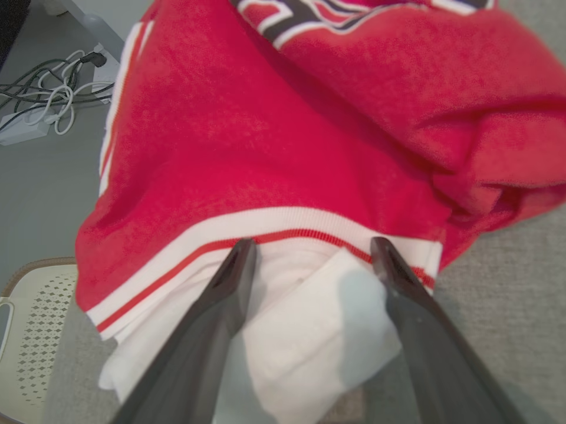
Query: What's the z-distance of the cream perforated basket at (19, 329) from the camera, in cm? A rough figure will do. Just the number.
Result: 57
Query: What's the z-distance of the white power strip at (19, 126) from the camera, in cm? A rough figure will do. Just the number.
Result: 97
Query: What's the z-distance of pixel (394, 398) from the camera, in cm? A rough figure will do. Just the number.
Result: 9
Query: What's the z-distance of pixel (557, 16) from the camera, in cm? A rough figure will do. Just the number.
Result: 13
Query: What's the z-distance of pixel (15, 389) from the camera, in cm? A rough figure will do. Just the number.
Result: 52
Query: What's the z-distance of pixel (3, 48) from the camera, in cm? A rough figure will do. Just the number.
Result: 113
